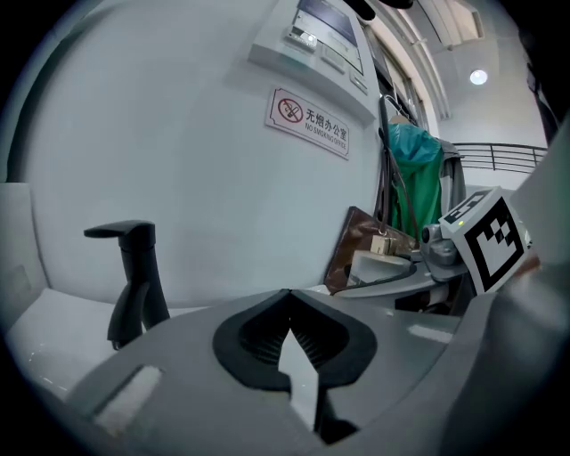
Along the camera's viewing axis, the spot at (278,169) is 25.6cm out.
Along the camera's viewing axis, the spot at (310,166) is 28.9cm out.
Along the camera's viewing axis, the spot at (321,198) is 31.7cm out.
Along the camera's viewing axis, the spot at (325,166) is 30.8cm out.
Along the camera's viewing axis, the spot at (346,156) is 33.6cm out.
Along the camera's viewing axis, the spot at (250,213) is 24.3cm out.
